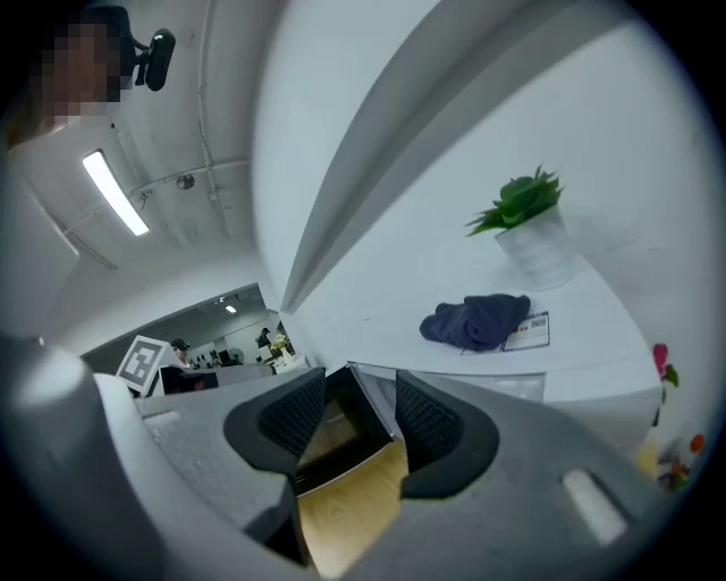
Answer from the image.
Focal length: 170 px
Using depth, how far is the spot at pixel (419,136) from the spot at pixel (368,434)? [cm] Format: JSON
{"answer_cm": 76.6}
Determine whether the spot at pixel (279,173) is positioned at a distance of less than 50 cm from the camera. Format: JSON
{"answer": false}
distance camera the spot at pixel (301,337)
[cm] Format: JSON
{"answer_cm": 275.5}
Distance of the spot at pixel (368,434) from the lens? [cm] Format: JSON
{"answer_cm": 34.9}
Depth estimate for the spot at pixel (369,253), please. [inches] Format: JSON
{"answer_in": 26.9}
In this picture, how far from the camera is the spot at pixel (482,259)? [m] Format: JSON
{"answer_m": 0.358}
